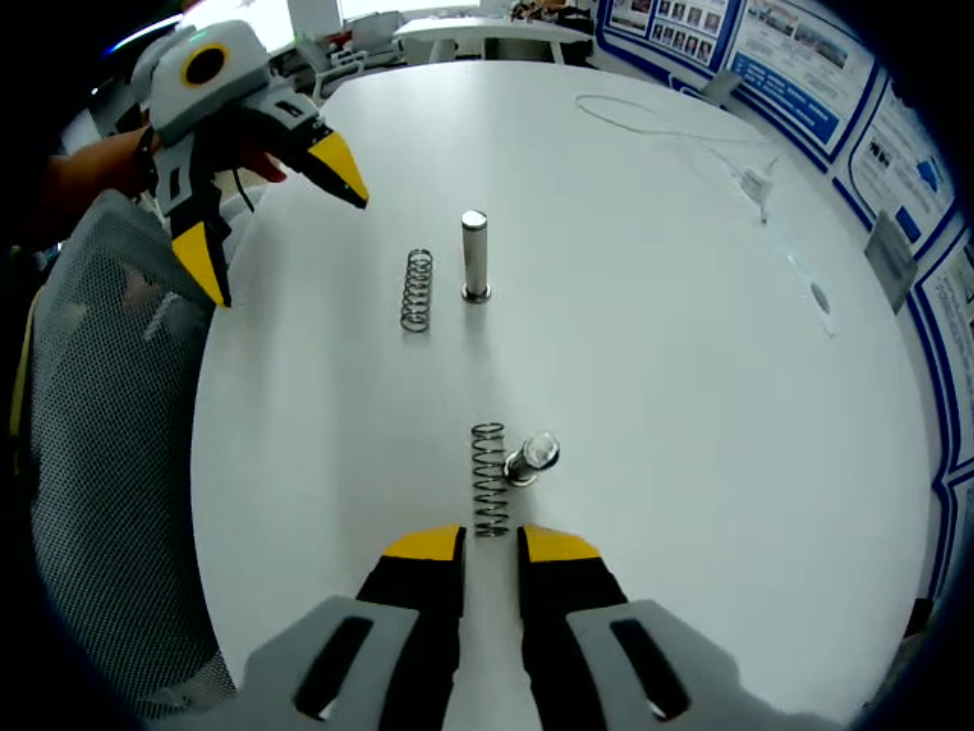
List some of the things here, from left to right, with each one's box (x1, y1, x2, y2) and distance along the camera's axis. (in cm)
1. metal spring: [400, 248, 434, 334], 18.1 cm
2. silver metal pin: [461, 210, 492, 303], 12.8 cm
3. metal spring: [472, 422, 510, 538], 14.3 cm
4. silver metal pin: [504, 433, 560, 487], 9.4 cm

